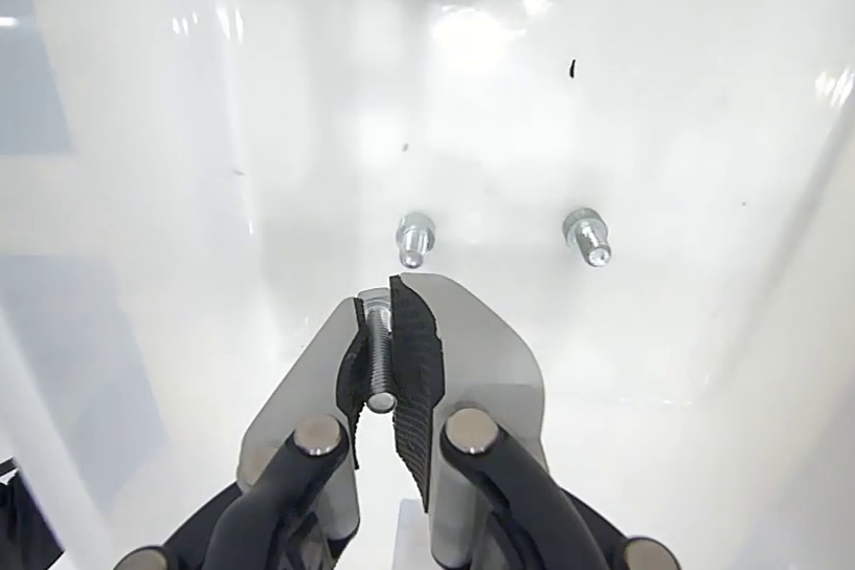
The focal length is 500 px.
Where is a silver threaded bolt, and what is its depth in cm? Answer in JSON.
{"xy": [380, 330], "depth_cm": 12.6}
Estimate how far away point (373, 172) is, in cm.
15.6
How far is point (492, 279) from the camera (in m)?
0.174
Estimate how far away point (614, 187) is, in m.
0.152
